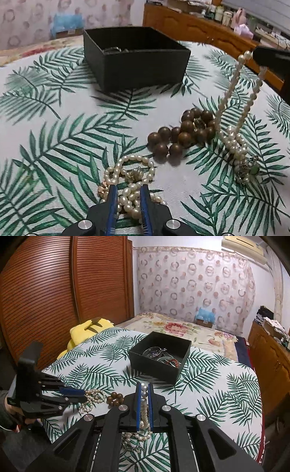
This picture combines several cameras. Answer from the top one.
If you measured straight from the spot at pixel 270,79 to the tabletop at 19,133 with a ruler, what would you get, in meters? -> ~1.390 m
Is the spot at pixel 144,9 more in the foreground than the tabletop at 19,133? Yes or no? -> no
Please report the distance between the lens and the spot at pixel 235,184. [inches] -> ~6.1 in
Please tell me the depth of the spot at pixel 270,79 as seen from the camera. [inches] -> ~40.8 in
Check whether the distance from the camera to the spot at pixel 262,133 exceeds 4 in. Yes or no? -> yes
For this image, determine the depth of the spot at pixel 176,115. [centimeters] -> ~21.7 cm
